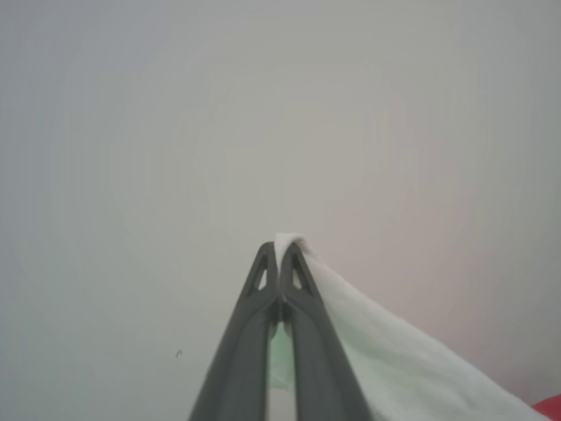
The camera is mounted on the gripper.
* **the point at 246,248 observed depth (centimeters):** 29.0
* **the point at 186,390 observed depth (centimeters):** 25.9
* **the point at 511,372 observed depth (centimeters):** 29.4
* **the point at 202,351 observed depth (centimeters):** 27.6
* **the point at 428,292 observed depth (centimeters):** 28.0
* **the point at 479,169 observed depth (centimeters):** 32.8
